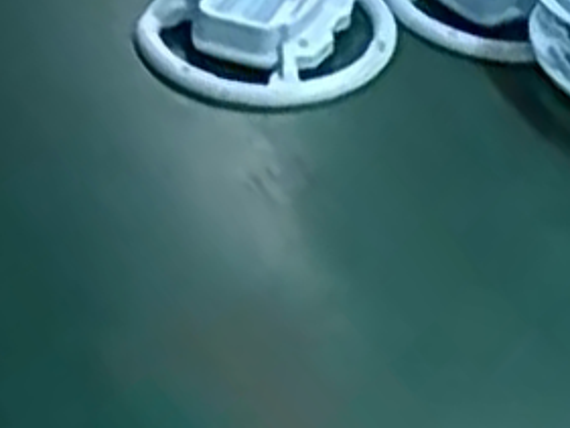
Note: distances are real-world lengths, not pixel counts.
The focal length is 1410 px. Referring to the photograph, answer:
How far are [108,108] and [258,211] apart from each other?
0.08m

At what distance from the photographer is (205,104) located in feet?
1.83

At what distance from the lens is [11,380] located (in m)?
0.43

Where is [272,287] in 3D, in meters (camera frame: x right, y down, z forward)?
(-0.004, 0.024, 0.472)

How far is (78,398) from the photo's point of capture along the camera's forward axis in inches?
16.63

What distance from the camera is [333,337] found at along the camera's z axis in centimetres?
45.7

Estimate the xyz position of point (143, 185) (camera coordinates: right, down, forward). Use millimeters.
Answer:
(-51, -10, 511)

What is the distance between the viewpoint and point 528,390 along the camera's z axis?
437mm

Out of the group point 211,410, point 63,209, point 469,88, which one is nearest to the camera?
point 211,410

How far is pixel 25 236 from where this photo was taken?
0.48 metres

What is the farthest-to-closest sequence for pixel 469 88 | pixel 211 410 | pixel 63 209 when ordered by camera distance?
pixel 469 88, pixel 63 209, pixel 211 410

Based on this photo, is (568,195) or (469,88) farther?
(469,88)

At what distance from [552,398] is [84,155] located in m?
0.20

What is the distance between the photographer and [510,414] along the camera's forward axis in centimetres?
43.1

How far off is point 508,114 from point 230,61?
0.12 meters

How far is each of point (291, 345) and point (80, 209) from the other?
3.74 inches

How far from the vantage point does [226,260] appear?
1.577 ft

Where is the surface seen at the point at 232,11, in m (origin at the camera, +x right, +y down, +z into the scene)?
(-0.022, -0.084, 0.588)

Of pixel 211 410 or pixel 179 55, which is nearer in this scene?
pixel 211 410

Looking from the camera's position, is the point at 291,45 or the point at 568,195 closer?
the point at 568,195

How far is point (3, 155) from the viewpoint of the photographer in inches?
20.92

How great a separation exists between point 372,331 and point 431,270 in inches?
1.34

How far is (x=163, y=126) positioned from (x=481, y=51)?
0.14 metres
